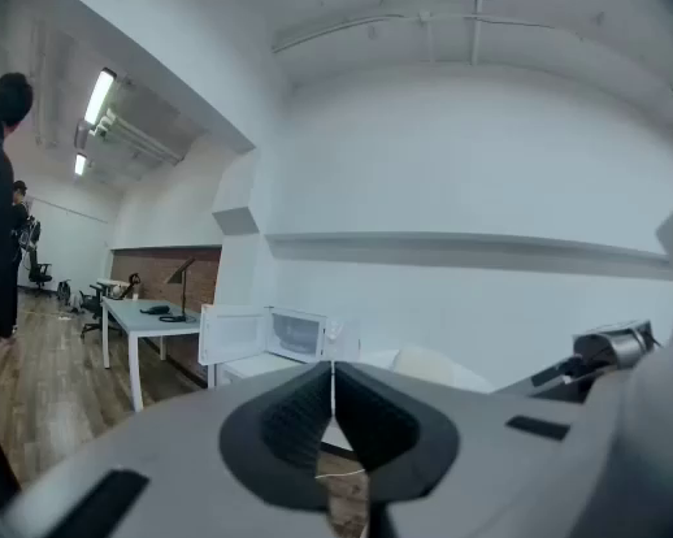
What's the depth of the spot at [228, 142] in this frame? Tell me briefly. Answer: In this image, the depth of the spot at [228, 142] is roughly 122.7 cm.
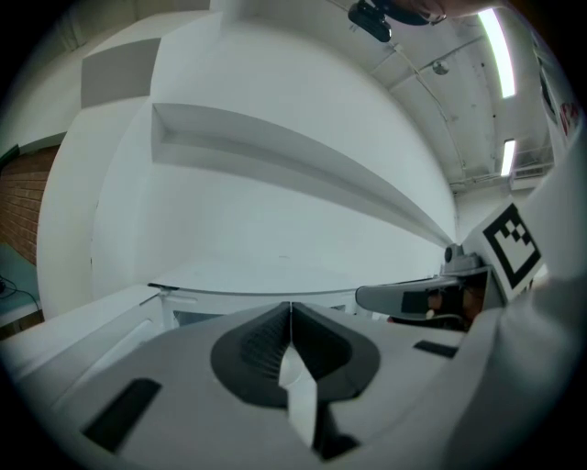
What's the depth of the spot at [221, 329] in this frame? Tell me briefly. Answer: In this image, the depth of the spot at [221, 329] is roughly 6.1 cm.
